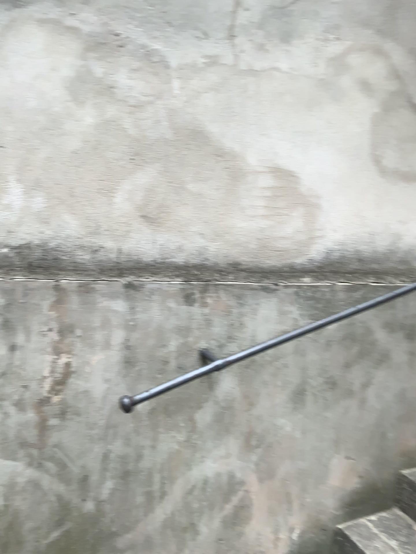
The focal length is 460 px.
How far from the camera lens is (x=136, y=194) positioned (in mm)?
1551

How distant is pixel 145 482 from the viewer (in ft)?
5.09

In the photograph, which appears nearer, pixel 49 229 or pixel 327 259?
pixel 49 229

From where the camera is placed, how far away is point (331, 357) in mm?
1791

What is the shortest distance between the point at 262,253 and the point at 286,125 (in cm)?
50

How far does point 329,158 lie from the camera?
183 cm

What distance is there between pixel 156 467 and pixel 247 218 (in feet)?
3.05

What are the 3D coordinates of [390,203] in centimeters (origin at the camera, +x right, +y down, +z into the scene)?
(77, -28, 194)

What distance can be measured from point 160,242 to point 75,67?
2.03ft

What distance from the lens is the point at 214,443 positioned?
5.38ft

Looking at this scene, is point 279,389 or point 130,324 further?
point 279,389

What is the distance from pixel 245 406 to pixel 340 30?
4.94 feet

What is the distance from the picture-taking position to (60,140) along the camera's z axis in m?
1.46

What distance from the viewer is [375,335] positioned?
1859 millimetres

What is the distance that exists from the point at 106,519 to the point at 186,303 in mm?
755

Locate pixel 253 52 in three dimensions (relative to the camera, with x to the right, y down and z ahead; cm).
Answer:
(17, -81, 169)

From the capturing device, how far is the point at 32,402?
142 cm

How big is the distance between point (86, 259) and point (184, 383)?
54cm

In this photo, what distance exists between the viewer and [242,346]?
1661 mm

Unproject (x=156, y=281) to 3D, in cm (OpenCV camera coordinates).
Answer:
(-17, 4, 155)

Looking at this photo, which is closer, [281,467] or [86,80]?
[86,80]
